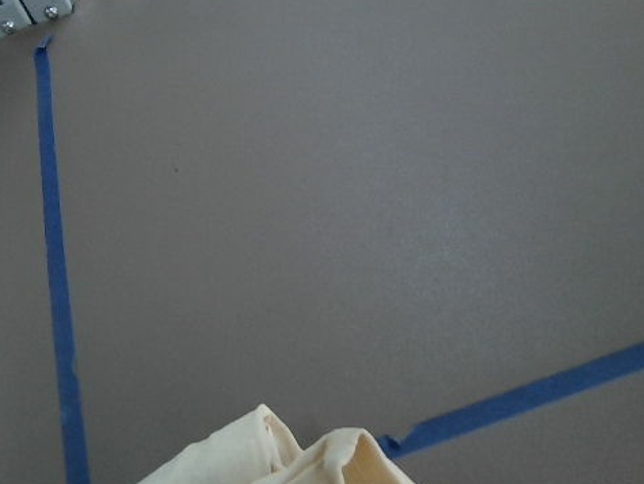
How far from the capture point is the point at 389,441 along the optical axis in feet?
0.806

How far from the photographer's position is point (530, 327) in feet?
0.873

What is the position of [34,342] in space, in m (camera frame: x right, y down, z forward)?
(-0.140, 0.049, 0.298)

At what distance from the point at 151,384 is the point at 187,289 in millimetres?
50

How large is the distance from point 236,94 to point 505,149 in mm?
162

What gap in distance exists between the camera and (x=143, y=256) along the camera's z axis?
0.319 metres

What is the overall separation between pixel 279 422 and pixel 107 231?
0.506ft

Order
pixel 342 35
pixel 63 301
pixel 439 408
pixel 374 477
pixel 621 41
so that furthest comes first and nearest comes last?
1. pixel 342 35
2. pixel 621 41
3. pixel 63 301
4. pixel 439 408
5. pixel 374 477

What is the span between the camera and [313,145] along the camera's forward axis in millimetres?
347

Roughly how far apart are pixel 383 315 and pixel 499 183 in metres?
0.092

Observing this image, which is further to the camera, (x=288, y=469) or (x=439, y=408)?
(x=439, y=408)

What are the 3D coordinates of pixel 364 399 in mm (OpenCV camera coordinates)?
(17, 65, 257)

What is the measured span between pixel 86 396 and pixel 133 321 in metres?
0.040

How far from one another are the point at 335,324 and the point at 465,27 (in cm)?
21.2

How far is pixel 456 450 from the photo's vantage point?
240 millimetres

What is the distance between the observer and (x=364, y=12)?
41.0cm

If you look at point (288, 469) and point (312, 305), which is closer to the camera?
point (288, 469)

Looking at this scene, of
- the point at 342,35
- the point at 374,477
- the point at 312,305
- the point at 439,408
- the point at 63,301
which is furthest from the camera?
the point at 342,35

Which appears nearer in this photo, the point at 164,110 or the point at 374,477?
the point at 374,477

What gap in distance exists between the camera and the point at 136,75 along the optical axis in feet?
1.343

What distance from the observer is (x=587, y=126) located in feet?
1.070

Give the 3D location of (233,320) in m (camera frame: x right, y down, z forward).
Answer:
(-0.041, 0.037, 0.289)

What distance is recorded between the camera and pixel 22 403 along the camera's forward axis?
10.98 inches
